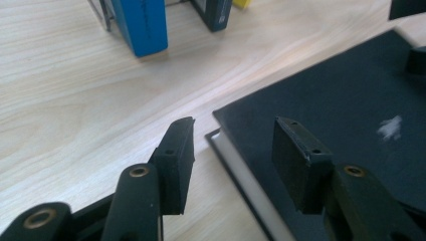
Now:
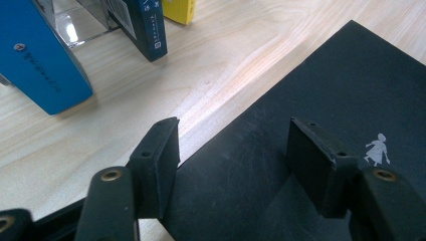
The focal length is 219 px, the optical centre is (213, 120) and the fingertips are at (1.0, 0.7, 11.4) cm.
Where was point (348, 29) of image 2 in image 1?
[384, 37]
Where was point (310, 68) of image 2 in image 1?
[340, 62]
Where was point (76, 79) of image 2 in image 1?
[163, 32]
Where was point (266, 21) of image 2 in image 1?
[311, 18]
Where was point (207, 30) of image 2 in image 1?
[259, 16]
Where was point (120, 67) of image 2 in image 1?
[187, 32]
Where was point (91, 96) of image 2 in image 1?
[165, 49]
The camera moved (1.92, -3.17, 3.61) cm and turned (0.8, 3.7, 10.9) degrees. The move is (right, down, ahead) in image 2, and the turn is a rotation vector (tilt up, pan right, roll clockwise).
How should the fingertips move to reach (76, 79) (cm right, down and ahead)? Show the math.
Match in image 1: (163, 32)
Lens distortion: small
With the camera's turn undone = (163, 32) rotated by (-0.8, -3.7, -10.9) degrees = (132, 46)
Shift in x = 132 - 76 = 56 px
Pixels from centre = 132 - 213 = -81 px
Depth = (focal length · move right - pixels from centre · move ahead) / shift = (219 · 1.92 - (-81) · 3.61) / 56 = (420.48 - (-292.41)) / 56 = 712.89 / 56 = 12.7 cm
Right of the camera = (x - centre x) · depth / focal length = (76 - 213) · 12.7 / 219 = -7.9 cm
Down from the camera = (y - centre y) · depth / focal length = (79 - 120) · 12.7 / 219 = -2.4 cm
Offset = (right, down, depth) - fingertips = (-7.9, -2.4, 12.7) - (1.0, 0.7, 11.4) = (-8.9, -3.1, 1.3) cm
Between the fingers? no
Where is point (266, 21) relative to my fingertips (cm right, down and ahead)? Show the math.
Match in image 1: (311, 18)
Lens distortion: small, but there's too little parallax to triangulate reliably
Depth by eye ≈ 22.5 cm
Right of the camera = (x - centre x) · depth / focal length = (266 - 213) · 22.5 / 219 = 5.4 cm
Down from the camera = (y - centre y) · depth / focal length = (21 - 120) · 22.5 / 219 = -10.2 cm
Offset = (right, down, depth) - fingertips = (5.4, -10.2, 22.5) - (1.0, 0.7, 11.4) = (4.4, -10.9, 11.1) cm
Between the fingers? no
